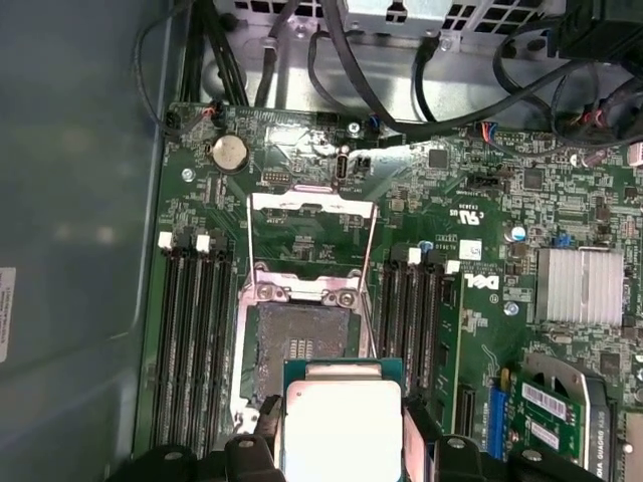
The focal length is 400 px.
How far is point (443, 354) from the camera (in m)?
0.21
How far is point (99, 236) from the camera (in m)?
0.18
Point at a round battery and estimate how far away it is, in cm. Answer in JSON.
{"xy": [229, 154], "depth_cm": 23.0}
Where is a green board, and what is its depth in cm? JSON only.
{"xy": [482, 342], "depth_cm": 23.3}
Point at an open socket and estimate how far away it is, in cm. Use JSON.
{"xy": [302, 331], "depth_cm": 22.8}
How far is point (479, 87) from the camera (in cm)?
25.5
